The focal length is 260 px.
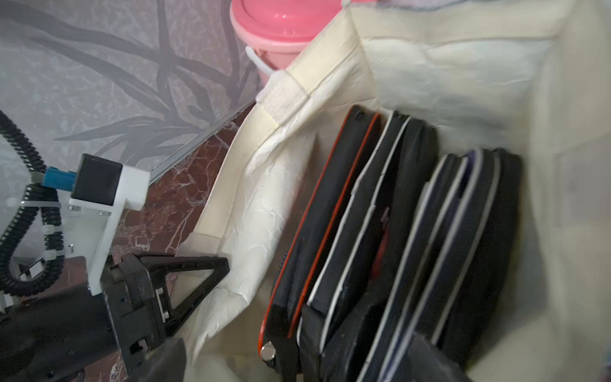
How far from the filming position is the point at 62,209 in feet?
0.583

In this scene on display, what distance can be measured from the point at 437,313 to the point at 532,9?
7.40 inches

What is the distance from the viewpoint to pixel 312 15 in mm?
351

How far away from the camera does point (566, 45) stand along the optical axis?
0.161m

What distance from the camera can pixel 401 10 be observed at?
0.193 meters

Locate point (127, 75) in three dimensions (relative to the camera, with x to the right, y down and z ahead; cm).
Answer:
(-30.5, -18.4, 44.1)

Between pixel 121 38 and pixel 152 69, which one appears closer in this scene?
pixel 121 38

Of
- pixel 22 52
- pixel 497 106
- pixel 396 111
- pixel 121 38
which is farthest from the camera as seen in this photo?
pixel 121 38

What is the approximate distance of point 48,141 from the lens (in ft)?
1.349

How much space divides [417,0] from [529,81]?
289 mm

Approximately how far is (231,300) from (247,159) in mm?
126

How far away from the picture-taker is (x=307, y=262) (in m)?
0.221

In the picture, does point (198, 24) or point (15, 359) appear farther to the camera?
point (198, 24)

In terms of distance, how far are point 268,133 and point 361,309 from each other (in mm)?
165

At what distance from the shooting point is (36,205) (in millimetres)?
168

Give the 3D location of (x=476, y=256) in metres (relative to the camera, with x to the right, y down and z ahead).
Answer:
(0.128, 0.046, 0.197)

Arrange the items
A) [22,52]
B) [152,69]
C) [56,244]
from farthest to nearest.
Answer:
1. [152,69]
2. [22,52]
3. [56,244]

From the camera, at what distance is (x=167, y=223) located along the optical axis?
448mm

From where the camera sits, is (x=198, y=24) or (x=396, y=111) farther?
(x=198, y=24)

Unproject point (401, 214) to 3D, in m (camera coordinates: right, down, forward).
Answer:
(0.083, 0.020, 0.229)

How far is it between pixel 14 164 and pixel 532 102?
65.4 centimetres

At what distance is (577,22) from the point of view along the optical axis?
6.06 inches

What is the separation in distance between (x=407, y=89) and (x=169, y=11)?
414mm
